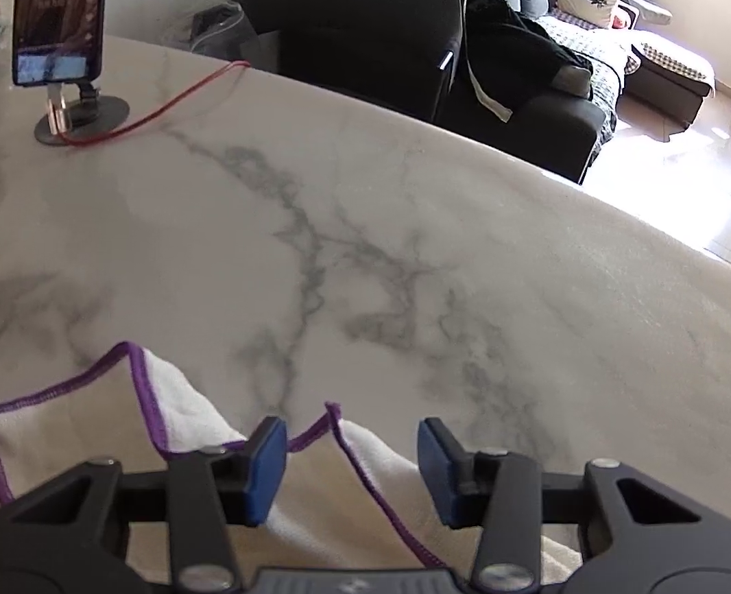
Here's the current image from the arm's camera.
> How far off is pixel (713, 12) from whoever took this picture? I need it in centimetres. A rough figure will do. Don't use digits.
Three hundred five centimetres.
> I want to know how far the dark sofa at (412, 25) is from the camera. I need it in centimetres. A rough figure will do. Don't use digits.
Eighty-five centimetres.
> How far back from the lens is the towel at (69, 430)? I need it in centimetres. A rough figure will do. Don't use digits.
Eighteen centimetres.
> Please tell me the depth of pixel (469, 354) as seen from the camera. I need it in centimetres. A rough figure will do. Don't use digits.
Twenty-four centimetres.
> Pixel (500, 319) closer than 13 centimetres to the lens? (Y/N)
N.
